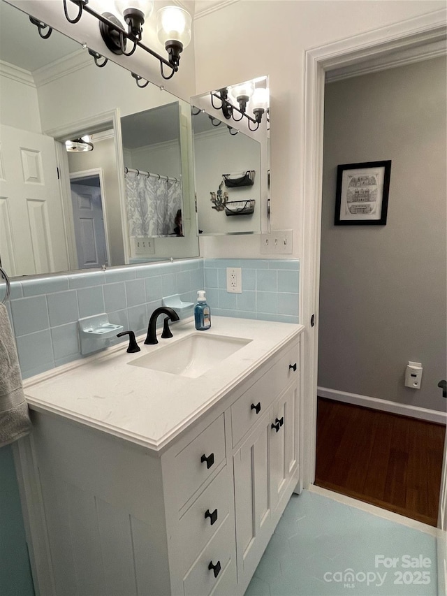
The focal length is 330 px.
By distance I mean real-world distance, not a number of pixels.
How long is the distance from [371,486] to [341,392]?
91 centimetres

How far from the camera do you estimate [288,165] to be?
1.48 m

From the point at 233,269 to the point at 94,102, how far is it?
0.91 metres

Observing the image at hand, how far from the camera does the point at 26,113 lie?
952 millimetres

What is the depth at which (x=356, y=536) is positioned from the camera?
4.88 ft

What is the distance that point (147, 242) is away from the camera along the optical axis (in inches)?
56.9

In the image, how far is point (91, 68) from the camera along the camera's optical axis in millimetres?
1114

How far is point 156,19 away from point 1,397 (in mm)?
1496

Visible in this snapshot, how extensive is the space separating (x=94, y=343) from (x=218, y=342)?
518 mm

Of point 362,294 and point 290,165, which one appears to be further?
point 362,294

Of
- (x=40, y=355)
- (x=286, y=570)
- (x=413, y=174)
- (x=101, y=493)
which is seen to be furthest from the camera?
(x=413, y=174)

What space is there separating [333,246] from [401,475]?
1.53m

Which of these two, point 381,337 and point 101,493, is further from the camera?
point 381,337

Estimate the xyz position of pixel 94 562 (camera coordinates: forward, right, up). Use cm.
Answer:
(92, -36, -74)

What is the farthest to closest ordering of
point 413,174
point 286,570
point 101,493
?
point 413,174 > point 286,570 > point 101,493

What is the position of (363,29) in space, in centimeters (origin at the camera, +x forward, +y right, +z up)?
(128, 54, 104)

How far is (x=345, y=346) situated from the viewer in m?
2.57

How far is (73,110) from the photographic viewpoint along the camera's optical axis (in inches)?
42.4

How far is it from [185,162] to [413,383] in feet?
6.94

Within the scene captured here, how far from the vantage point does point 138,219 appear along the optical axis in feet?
4.58

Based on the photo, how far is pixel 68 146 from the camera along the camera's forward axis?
107 cm

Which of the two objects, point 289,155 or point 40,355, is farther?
point 289,155

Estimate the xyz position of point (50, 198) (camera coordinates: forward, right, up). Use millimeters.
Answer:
(1027, -537, 308)
